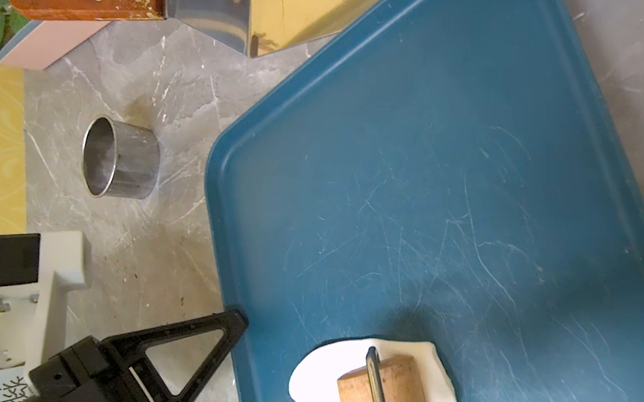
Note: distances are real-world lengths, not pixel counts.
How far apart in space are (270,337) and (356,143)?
0.132 meters

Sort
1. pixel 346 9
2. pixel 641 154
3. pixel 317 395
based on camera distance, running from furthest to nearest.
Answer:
pixel 346 9
pixel 317 395
pixel 641 154

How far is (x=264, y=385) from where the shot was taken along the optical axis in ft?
0.882

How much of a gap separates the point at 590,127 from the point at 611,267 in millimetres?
55

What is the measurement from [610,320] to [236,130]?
0.846 ft

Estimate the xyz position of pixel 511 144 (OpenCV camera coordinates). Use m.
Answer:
(0.088, -0.025, 0.169)

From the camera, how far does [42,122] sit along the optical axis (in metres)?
0.571

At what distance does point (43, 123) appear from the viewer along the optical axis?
1.863 ft

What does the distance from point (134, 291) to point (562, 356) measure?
1.192 ft

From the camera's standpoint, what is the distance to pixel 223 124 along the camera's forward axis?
325 mm

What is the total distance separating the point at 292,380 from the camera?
0.241m

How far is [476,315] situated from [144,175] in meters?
0.312

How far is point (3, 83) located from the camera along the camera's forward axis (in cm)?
70.7

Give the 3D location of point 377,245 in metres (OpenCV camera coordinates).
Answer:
(0.032, 0.023, 0.215)

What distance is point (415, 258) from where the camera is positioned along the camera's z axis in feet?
0.649

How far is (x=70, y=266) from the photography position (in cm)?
28.7

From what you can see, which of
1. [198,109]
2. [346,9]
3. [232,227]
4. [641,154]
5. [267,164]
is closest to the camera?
[641,154]

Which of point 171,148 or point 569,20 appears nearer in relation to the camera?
point 569,20

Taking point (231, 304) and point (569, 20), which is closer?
point (569, 20)

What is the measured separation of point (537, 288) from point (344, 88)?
0.153m

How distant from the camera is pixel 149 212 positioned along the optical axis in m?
0.389

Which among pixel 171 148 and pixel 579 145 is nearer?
pixel 579 145

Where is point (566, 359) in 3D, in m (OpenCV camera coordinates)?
(0.103, 0.063, 0.145)
